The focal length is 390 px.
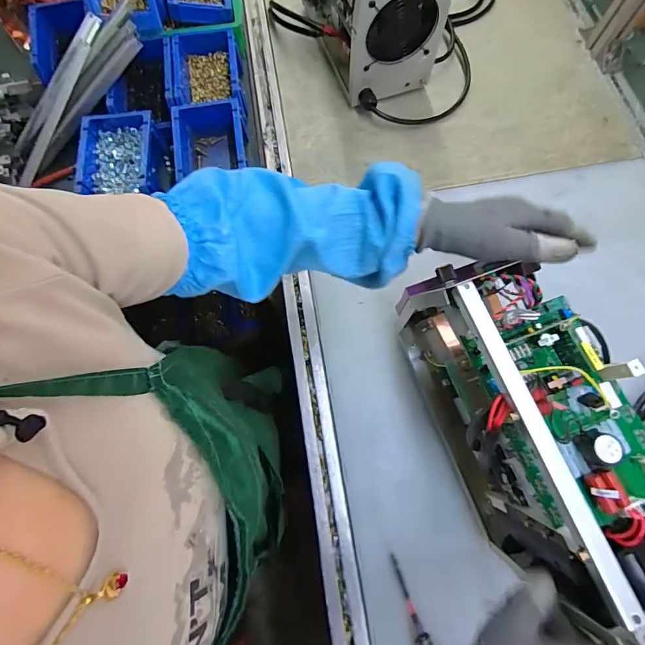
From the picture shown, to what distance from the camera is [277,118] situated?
25.68 inches

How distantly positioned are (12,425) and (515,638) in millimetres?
345

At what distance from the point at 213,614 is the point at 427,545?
0.307 m

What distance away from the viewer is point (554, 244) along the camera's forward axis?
12.22 inches

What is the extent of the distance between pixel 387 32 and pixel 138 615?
662mm

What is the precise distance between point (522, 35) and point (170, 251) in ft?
2.718

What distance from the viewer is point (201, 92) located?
0.615 meters

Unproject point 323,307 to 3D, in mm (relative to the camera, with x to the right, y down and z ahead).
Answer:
(4, -30, 586)

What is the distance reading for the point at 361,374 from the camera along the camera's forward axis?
57.4cm

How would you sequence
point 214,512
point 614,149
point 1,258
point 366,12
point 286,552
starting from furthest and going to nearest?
point 286,552
point 614,149
point 366,12
point 214,512
point 1,258

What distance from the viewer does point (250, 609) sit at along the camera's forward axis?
42.36 inches

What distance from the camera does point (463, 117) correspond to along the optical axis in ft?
2.095

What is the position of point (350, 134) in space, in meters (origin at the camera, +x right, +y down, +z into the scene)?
(0.051, -0.332, 0.635)

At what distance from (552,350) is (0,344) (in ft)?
1.333

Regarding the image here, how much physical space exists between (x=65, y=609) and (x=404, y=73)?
723mm

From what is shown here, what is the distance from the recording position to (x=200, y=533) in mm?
258

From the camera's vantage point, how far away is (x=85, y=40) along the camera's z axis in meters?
0.579

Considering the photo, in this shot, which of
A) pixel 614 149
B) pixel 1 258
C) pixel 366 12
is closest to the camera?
pixel 1 258

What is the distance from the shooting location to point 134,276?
0.253 meters

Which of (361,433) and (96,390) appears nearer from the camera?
(96,390)

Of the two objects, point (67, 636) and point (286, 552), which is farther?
point (286, 552)

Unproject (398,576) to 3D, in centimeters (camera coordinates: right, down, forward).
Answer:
(9.2, 28.8, 49.5)

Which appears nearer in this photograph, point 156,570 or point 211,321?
point 156,570
